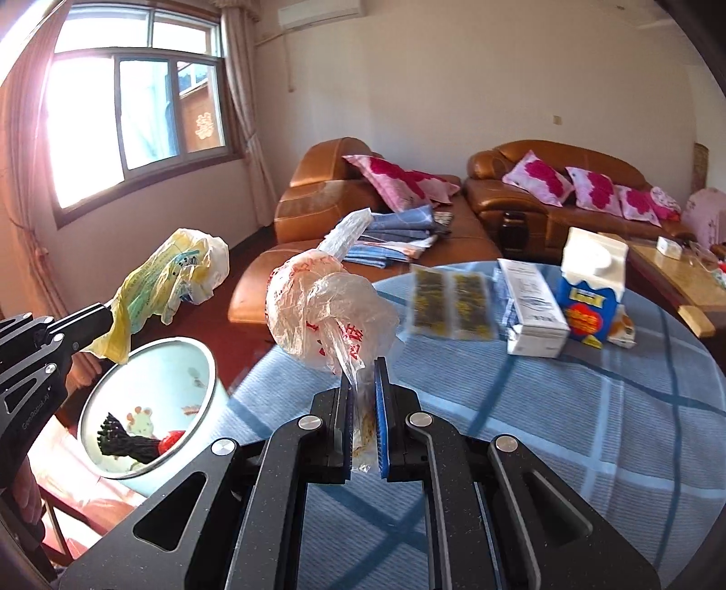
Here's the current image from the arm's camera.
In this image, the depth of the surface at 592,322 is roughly 20.5 cm.
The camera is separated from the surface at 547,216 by 136.4 cm.
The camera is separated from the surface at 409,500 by 13.2 cm.
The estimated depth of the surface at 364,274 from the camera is 84.9 cm.
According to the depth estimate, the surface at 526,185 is 154.1 cm from the camera.
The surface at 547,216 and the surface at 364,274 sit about 130.8 cm from each other.
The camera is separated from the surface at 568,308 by 21.8 cm.
